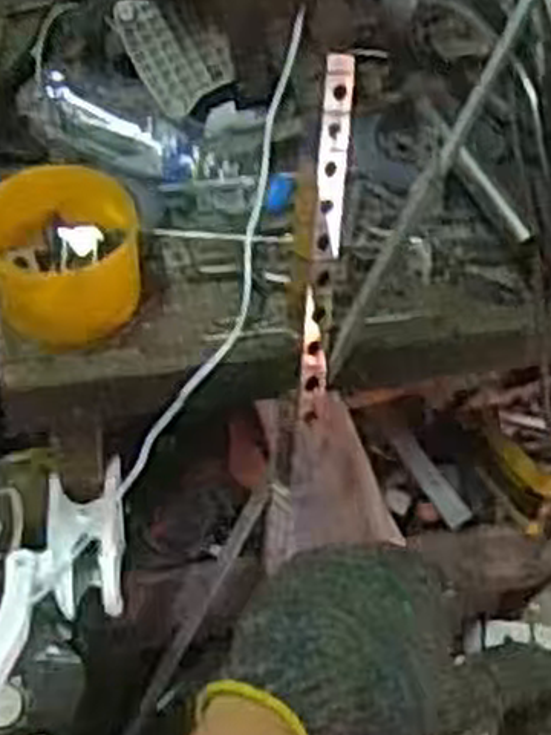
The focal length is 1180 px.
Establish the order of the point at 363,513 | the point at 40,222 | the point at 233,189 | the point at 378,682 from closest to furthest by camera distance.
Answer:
the point at 378,682 < the point at 40,222 < the point at 233,189 < the point at 363,513

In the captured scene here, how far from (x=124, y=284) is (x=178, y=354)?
6.7cm

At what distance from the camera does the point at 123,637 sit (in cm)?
112.5

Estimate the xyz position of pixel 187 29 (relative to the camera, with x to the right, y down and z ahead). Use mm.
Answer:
(-73, -283, 992)

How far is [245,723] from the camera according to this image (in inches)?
17.90

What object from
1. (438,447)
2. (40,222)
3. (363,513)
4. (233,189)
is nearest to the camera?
(40,222)

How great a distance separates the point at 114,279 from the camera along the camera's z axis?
0.910 m

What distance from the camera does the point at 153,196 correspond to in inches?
38.78

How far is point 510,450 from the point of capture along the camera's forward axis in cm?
113.7

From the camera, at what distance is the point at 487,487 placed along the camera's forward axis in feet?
3.889

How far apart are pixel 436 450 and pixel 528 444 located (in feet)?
0.401

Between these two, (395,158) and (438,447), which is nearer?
(395,158)

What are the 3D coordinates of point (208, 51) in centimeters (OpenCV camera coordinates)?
(-5.6, -26.7, 99.7)

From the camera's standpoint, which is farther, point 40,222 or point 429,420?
point 429,420

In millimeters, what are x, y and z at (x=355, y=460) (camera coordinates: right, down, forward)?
(76, 87, 1115)

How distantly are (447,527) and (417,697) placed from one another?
0.655 m

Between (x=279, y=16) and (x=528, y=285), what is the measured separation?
0.959ft

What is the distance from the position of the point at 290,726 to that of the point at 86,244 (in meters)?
0.531

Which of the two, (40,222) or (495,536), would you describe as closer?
(40,222)

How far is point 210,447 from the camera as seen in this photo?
1135 mm

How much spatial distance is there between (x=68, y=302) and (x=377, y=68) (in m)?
0.322

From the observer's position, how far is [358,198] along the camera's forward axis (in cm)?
100.2

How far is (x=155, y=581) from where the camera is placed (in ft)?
3.679
